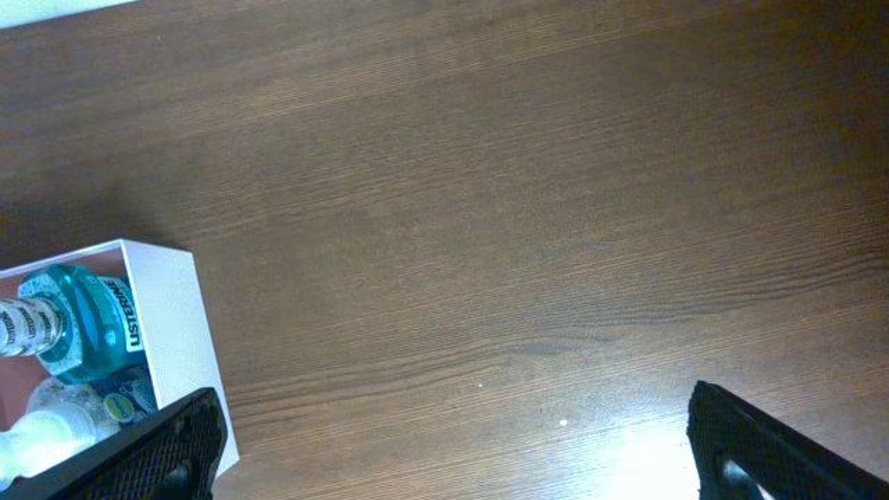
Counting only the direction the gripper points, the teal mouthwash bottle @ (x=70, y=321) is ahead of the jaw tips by 16.0 cm.
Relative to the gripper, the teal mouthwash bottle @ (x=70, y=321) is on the left.
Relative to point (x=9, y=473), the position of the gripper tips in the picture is higher.
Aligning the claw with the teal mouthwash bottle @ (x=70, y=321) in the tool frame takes 23.2 cm to the left and 8.6 cm down.
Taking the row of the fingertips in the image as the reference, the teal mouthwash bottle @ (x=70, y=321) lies above it.
